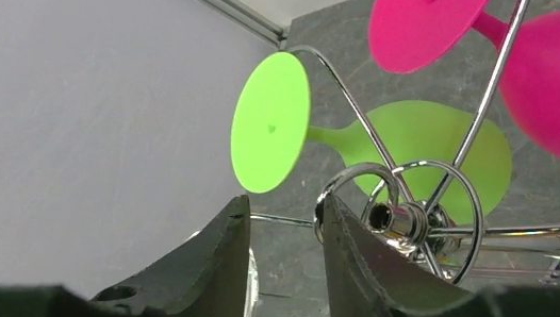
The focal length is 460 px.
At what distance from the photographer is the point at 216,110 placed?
88.6 centimetres

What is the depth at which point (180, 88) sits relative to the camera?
0.839 metres

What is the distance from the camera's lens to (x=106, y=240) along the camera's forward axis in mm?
754

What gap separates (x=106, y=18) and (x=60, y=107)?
16.8 cm

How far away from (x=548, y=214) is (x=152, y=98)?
62.7 centimetres

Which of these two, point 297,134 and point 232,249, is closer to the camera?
point 232,249

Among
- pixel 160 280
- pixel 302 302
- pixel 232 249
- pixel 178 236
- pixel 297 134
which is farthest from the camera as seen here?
pixel 178 236

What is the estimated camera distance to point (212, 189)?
878mm

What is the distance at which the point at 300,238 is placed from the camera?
0.691 metres

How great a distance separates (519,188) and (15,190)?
66.3 cm

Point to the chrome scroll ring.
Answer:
(357, 170)

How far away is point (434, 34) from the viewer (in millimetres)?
179

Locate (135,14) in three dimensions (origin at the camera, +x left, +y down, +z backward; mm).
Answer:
(246, -247, -786)

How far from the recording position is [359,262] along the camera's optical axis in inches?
3.53

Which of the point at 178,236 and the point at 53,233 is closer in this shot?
the point at 53,233

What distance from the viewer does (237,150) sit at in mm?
259

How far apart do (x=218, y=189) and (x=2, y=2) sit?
1.509 ft

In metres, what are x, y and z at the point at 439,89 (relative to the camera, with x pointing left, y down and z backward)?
(-0.204, -0.088, -0.583)
